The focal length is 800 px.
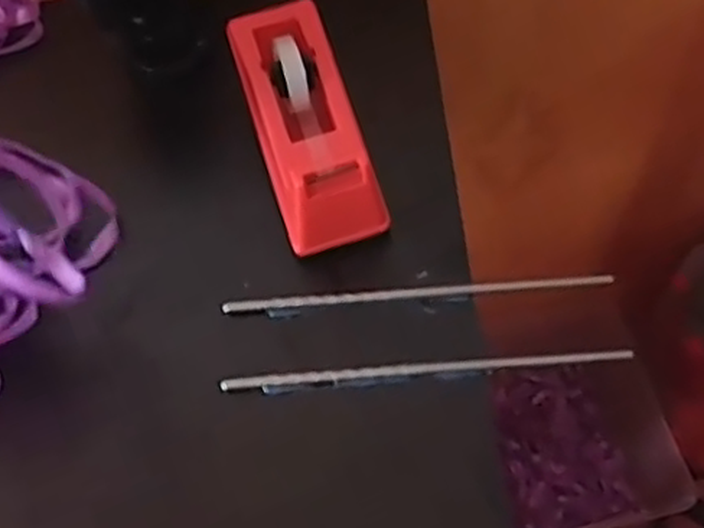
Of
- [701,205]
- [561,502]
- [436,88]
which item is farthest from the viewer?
[561,502]

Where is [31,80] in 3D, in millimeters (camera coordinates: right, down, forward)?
(-250, -143, 624)

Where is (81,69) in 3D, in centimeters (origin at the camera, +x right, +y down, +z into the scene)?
(-21.5, -15.5, 63.8)

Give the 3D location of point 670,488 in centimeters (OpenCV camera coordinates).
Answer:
(43.2, 30.5, 109.8)

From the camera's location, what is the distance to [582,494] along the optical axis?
1140 millimetres

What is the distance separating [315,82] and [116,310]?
0.620ft

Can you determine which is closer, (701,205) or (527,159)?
(527,159)

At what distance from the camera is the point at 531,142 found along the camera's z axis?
2.925ft

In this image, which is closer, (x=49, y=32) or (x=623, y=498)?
(x=49, y=32)

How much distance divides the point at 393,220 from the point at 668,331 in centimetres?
76.6

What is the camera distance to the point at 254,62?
49.2 cm

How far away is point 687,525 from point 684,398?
17.9 cm

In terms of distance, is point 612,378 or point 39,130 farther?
point 612,378

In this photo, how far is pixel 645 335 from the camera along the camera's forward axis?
1.157 metres

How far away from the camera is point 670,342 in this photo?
1143 mm

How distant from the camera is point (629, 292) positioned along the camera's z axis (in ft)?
3.766

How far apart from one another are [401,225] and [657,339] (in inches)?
30.47

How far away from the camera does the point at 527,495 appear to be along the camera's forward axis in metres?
1.141

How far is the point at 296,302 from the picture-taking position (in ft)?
1.543

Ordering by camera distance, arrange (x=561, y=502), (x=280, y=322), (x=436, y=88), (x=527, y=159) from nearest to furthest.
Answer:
(x=280, y=322), (x=436, y=88), (x=527, y=159), (x=561, y=502)

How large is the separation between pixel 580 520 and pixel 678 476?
0.151 meters

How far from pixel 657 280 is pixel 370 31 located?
0.721 meters

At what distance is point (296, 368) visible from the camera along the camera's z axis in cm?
45.0
